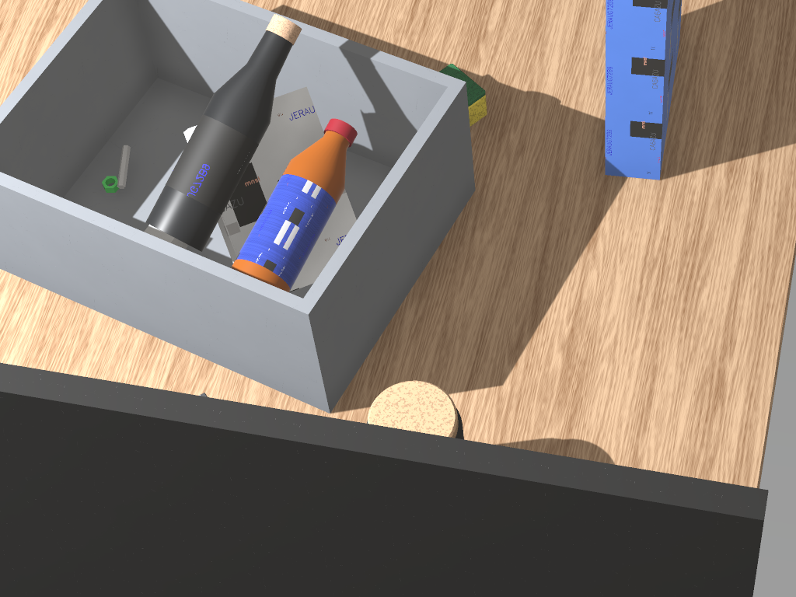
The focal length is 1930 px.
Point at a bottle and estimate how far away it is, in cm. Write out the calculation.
Pixel: (224, 142)
Edges: (174, 236), (288, 20)
Apparent size = √((288 - 174)² + (236 - 20)²) = 244 px
Actual size ≈ 23.0 cm
Distance = focal length · actual size / apparent size = 1930 · 23.0 / 244 = 181.9 cm
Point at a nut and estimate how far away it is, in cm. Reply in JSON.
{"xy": [109, 181], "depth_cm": 203.7}
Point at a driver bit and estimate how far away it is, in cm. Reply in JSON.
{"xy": [123, 166], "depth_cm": 203.3}
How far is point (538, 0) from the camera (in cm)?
214.1
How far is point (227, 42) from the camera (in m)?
1.99
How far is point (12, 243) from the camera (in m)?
1.93
